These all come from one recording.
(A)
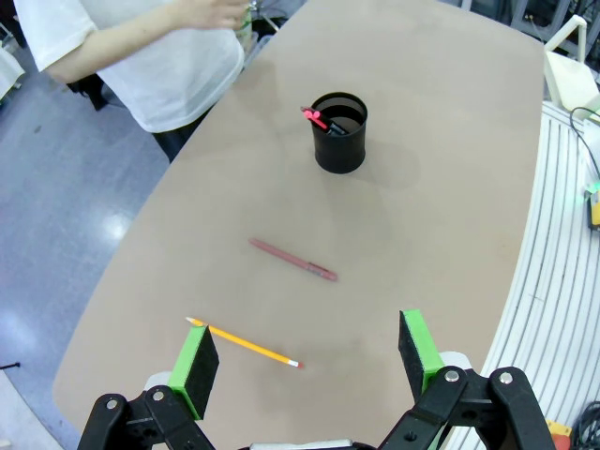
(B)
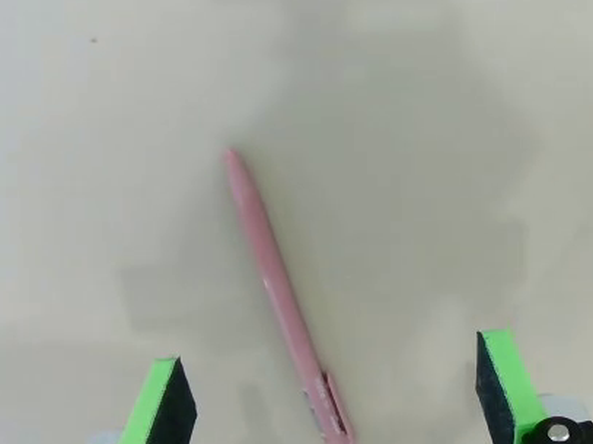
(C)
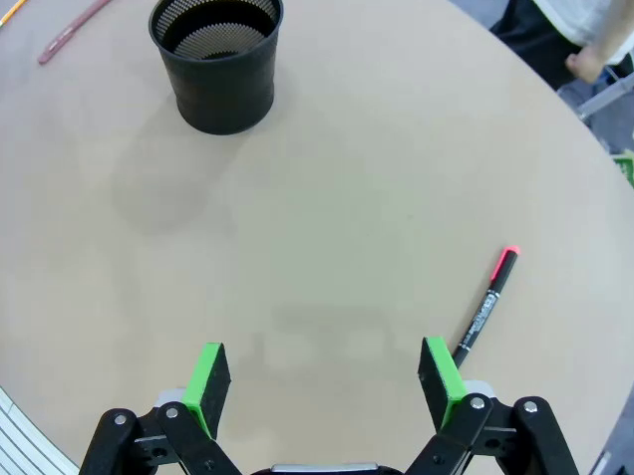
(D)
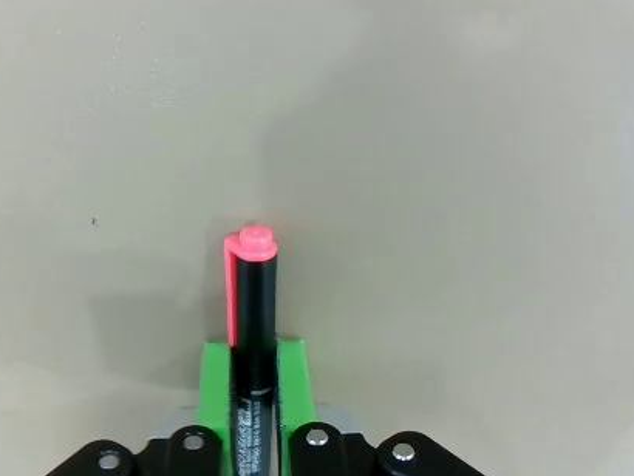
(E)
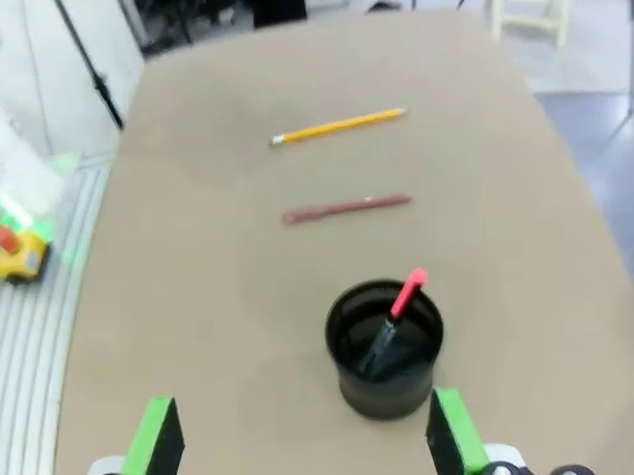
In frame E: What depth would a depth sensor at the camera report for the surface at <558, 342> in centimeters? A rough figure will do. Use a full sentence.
Seen from the camera, the surface at <558, 342> lies at a depth of 39 centimeters.
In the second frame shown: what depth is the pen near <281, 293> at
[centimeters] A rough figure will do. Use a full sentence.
The pen near <281, 293> appears at a camera distance of 20 centimeters.
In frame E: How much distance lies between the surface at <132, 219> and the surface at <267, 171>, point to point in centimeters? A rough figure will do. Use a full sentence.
The distance from the surface at <132, 219> to the surface at <267, 171> is 18 centimeters.
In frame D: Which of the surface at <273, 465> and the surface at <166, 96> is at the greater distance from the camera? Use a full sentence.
Ranking the surface at <273, 465> and the surface at <166, 96> by depth, the farther comes out as the surface at <273, 465>.
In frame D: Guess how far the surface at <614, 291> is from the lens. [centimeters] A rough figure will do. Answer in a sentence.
The distance from the camera to the surface at <614, 291> comes out to 17 centimeters.
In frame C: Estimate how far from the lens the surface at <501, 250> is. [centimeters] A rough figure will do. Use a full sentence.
The distance between the lens and the surface at <501, 250> is 30 centimeters.
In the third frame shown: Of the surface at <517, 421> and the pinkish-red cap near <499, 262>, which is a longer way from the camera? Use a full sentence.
Of the surface at <517, 421> and the pinkish-red cap near <499, 262>, the one with the larger depth is the pinkish-red cap near <499, 262>.
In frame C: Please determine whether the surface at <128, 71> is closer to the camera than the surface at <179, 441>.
no
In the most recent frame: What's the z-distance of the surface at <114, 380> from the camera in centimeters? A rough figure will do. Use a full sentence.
By my estimate, the surface at <114, 380> is 43 centimeters from the camera.
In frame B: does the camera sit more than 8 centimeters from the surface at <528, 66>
yes
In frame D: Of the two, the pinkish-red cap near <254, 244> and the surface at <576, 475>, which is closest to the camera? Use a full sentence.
From the camera's viewpoint, the closer of the pinkish-red cap near <254, 244> and the surface at <576, 475> is the pinkish-red cap near <254, 244>.
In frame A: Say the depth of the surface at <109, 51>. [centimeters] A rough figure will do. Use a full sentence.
The camera is separated from the surface at <109, 51> by 44 centimeters.
